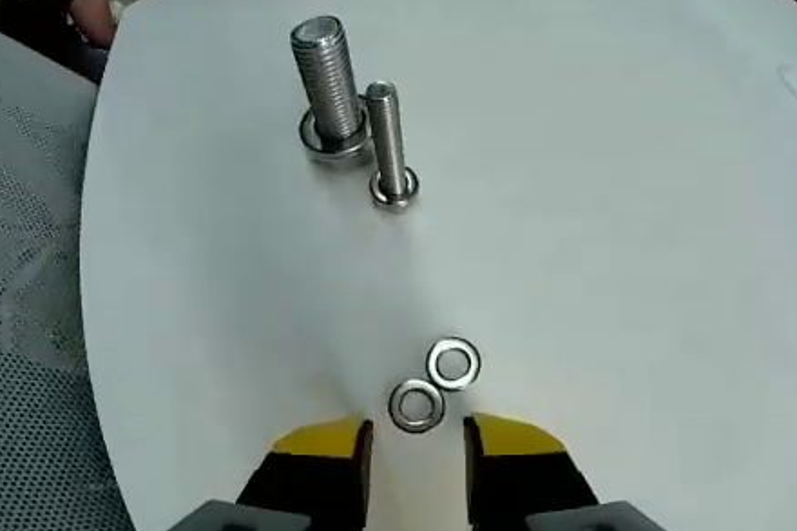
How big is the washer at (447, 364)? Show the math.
Real size ≈ 2.0 cm
Edge pixels: (426, 364), (480, 364)
Size in the image = 480 - 426 = 54 px
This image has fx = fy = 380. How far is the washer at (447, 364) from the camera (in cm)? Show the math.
Depth = focal length × real size / size in the image = 380 × 2.0 / 54 = 14.1 cm
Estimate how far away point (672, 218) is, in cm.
15.1
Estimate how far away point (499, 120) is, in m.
0.178
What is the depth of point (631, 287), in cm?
14.0
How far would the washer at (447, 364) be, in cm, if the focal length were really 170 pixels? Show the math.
Depth = focal length × real size / size in the image = 170 × 2.0 / 54 = 6.3 cm
